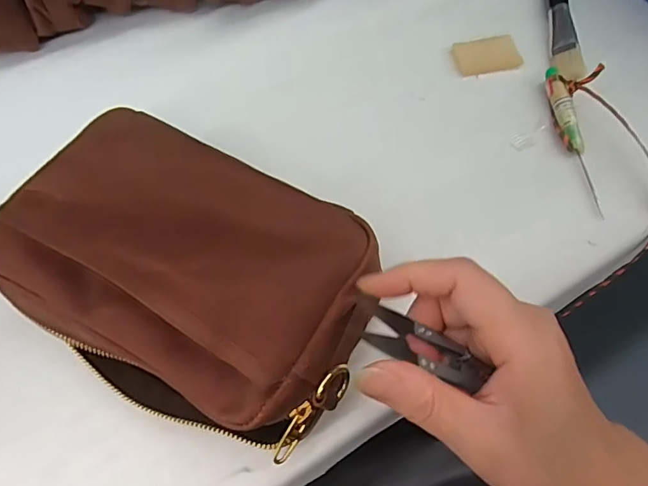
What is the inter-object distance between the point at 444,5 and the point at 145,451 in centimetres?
38.8

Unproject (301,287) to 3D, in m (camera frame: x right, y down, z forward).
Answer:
(-0.010, 0.020, 0.223)

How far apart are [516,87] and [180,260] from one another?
0.879ft

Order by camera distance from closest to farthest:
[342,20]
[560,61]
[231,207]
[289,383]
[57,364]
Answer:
[289,383] < [231,207] < [57,364] < [560,61] < [342,20]

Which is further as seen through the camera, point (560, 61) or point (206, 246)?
point (560, 61)

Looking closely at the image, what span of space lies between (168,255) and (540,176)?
237 mm

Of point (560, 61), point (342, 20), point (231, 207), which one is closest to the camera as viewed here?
point (231, 207)

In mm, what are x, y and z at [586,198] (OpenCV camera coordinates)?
(169, -28, 300)

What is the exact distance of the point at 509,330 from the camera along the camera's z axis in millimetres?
180

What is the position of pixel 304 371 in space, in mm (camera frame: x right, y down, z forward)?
(-8, 58, 218)

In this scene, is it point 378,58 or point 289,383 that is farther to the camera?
point 378,58

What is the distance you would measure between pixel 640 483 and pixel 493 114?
0.240 m

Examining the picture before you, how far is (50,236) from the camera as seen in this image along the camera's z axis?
237 millimetres

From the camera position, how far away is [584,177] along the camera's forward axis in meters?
0.305

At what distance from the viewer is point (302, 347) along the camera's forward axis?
0.716 feet

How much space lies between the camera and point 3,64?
16.28 inches

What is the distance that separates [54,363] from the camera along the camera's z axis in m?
0.288

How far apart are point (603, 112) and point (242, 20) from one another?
0.966ft

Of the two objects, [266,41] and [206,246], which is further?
[266,41]

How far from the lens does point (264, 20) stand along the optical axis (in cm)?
41.2

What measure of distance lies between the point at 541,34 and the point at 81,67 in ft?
1.225

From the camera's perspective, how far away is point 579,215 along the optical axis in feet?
0.973

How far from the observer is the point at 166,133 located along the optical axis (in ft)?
0.911
